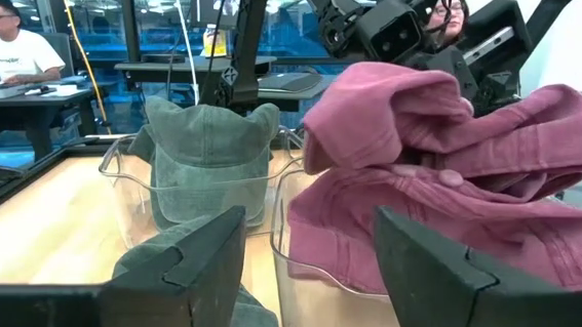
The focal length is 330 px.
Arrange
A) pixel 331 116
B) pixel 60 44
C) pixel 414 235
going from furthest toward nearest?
pixel 60 44, pixel 331 116, pixel 414 235

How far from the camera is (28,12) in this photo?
2.480 m

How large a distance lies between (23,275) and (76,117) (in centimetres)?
188.4

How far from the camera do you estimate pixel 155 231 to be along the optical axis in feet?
1.421

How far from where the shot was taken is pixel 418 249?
0.078 m

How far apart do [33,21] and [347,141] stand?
3266 millimetres

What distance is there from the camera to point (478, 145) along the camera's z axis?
0.230 metres

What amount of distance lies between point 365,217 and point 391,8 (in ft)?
0.697

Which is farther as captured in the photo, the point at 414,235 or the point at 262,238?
the point at 262,238

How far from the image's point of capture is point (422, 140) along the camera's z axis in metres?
0.243

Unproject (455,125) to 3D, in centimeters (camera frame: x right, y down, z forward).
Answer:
(11.7, -2.7, 23.9)

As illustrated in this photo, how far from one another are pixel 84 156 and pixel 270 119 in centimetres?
50.7

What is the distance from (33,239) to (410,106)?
0.483m

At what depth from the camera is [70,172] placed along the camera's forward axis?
0.647 metres

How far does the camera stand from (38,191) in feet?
1.841

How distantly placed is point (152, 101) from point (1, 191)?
32.7 centimetres

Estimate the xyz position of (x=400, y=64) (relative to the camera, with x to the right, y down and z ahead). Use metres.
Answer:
(0.110, -0.100, 0.336)

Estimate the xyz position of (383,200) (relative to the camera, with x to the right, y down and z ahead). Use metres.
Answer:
(0.062, 0.025, 0.224)

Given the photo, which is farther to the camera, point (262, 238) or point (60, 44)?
point (60, 44)

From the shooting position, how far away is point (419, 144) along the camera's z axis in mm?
243

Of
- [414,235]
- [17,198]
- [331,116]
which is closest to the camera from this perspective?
[414,235]

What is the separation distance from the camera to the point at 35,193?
55.2 centimetres
